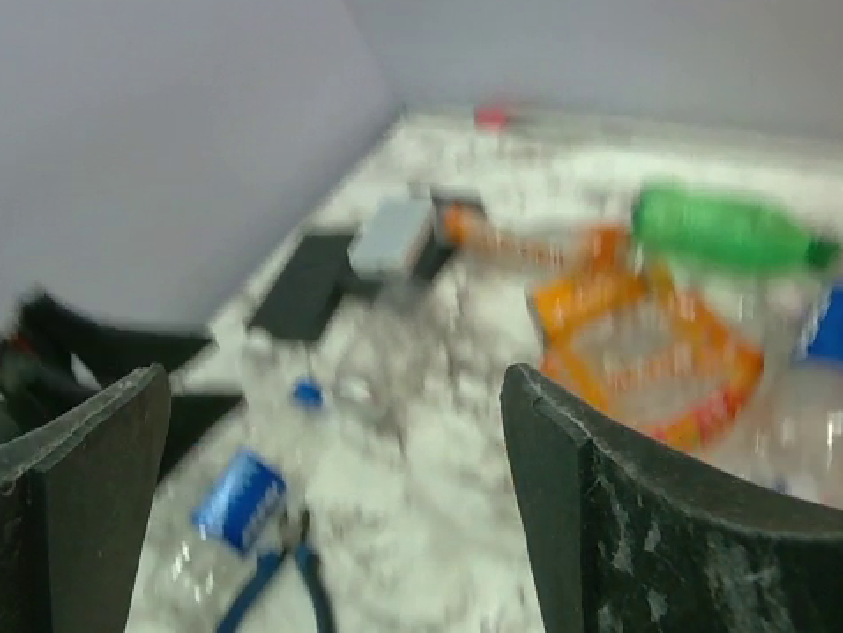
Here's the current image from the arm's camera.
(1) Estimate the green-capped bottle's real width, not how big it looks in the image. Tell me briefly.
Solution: For the green-capped bottle, the width is 0.061m.
